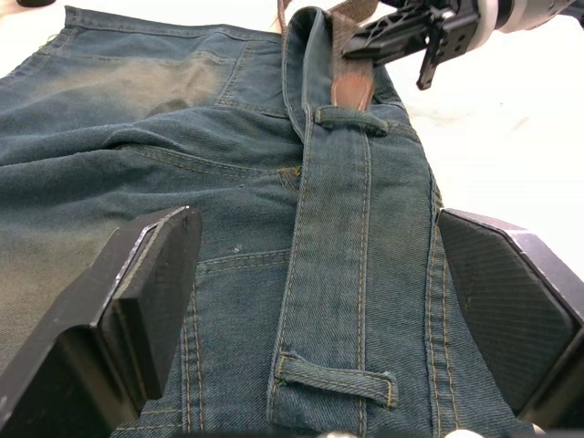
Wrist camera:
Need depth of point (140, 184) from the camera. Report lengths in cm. 24.0
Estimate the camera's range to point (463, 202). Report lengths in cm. 27.6
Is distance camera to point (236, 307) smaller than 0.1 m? nope
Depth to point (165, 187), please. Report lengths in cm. 24.0
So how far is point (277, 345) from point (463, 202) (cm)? 18.8
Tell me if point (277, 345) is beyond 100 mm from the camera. yep
